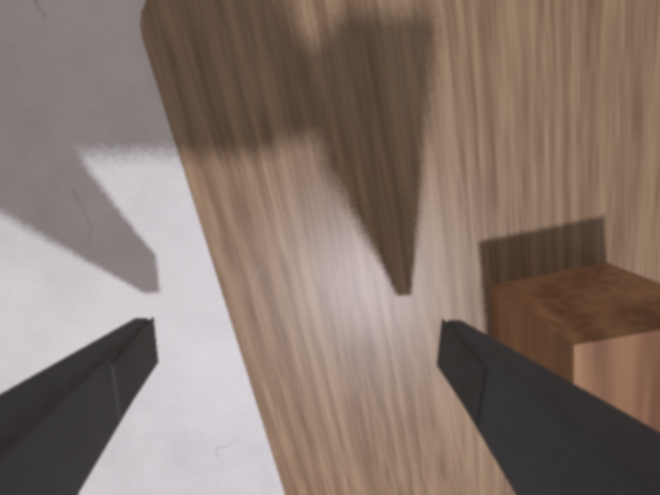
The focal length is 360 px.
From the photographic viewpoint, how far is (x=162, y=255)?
0.386 ft

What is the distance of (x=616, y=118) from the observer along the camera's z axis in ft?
0.392

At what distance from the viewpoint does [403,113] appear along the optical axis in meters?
0.112

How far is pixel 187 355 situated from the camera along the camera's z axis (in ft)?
0.424

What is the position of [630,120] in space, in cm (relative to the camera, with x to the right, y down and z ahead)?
(8.9, -3.8, 12.0)

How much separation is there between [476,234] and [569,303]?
0.104 feet

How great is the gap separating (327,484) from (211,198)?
12.7cm

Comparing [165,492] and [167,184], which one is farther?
[165,492]

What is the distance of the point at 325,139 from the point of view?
0.367 ft

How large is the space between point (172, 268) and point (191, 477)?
94mm

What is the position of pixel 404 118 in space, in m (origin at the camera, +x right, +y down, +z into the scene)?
(0.022, -0.039, 0.113)

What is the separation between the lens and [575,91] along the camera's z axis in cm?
11.6

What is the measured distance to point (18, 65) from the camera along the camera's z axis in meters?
0.097

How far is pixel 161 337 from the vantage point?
126 millimetres

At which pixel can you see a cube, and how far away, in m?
(624, 344), 0.096 m

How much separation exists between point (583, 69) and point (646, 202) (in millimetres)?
49

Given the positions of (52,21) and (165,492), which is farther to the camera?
(165,492)
